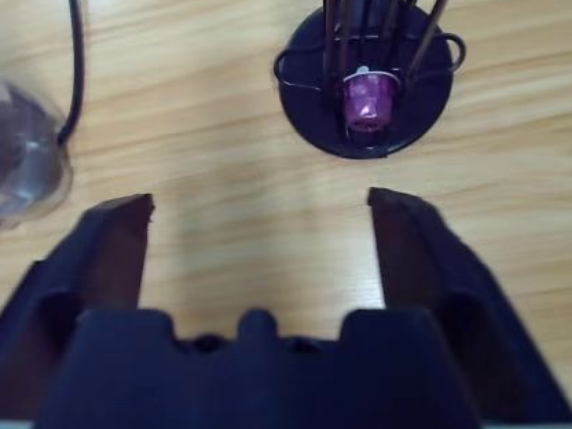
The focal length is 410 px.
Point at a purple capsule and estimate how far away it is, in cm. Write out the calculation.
Location: (370, 90)
Edges: (359, 130), (374, 72)
Apparent size = √((374 − 359)² + (130 − 72)²) = 60 px
Physical size ≈ 3.4 cm
Distance from the camera = focal length × physical size / apparent size = 410 × 3.4 / 60 = 23.2 cm
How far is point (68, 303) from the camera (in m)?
0.08
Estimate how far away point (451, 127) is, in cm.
26.3
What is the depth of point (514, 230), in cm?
25.1
